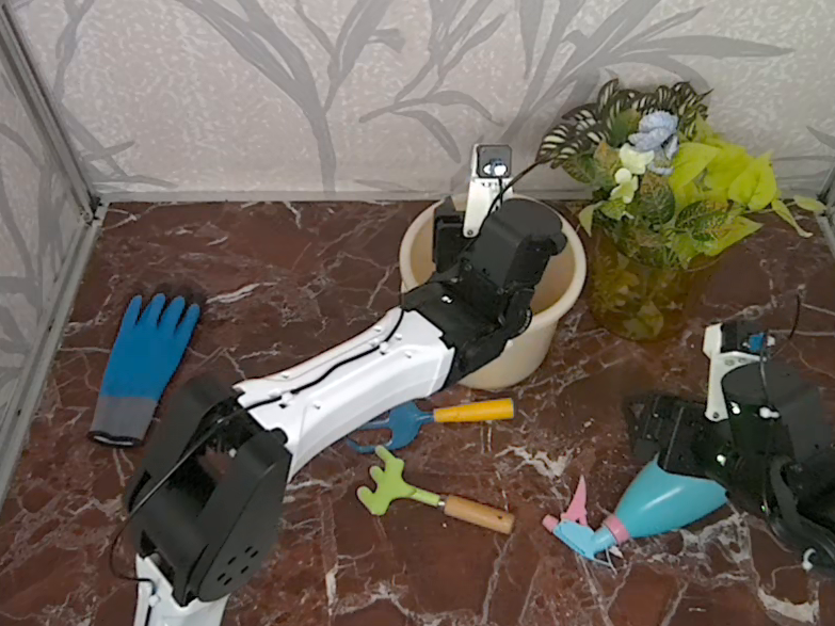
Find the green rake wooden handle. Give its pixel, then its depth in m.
(390, 483), 0.929 m
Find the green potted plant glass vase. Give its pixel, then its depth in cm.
(668, 194), 93.8 cm
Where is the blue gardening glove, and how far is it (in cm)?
(147, 347), 104.5 cm
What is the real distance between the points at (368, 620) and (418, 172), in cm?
66.9
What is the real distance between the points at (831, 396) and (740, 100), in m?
0.435
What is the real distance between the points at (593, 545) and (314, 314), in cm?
47.6
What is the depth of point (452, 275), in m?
0.809
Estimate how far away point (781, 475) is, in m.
0.579
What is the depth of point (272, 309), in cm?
110.2
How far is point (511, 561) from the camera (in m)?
0.874
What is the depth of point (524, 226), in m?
0.658
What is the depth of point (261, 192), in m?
1.273
